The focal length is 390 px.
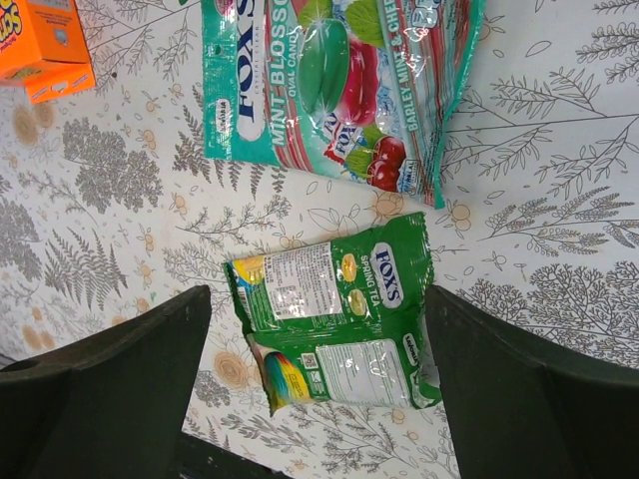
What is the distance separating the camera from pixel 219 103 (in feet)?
0.883

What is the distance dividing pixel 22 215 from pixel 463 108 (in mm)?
490

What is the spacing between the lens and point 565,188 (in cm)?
20.7

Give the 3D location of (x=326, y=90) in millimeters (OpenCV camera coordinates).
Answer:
(4, -87, 221)

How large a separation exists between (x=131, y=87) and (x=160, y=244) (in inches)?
5.37

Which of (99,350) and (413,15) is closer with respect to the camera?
(99,350)

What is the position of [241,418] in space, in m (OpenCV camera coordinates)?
(-0.078, 0.174, 0.388)

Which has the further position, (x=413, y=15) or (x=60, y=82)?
(x=60, y=82)

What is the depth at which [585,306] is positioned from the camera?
22.0cm

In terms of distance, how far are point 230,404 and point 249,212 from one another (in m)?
0.206

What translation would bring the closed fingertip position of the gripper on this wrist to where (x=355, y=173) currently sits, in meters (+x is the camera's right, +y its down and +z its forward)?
(0.023, -0.061, 0.085)

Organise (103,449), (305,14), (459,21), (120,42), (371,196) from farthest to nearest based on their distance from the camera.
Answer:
1. (120,42)
2. (371,196)
3. (305,14)
4. (459,21)
5. (103,449)

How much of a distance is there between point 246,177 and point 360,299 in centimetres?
12.6

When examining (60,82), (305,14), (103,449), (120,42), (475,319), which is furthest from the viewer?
(60,82)

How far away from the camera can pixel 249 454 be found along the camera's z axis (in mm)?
400

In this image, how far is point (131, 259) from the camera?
0.388 meters

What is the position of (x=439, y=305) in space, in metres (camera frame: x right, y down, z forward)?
(0.040, 0.021, 0.130)

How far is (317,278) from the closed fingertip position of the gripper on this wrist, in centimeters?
12.1

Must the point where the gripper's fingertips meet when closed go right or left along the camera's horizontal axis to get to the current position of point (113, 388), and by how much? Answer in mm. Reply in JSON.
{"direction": "left", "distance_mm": 41}

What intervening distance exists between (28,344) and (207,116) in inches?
19.43

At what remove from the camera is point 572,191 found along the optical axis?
0.674 ft

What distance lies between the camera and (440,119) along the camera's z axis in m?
0.211

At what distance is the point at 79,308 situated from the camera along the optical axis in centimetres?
46.0

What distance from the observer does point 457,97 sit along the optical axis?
0.648 feet

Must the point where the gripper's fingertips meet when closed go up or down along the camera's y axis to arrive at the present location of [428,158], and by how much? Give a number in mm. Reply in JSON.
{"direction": "up", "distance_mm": 67}

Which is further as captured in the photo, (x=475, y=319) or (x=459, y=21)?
(x=459, y=21)

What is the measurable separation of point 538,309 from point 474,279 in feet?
0.130
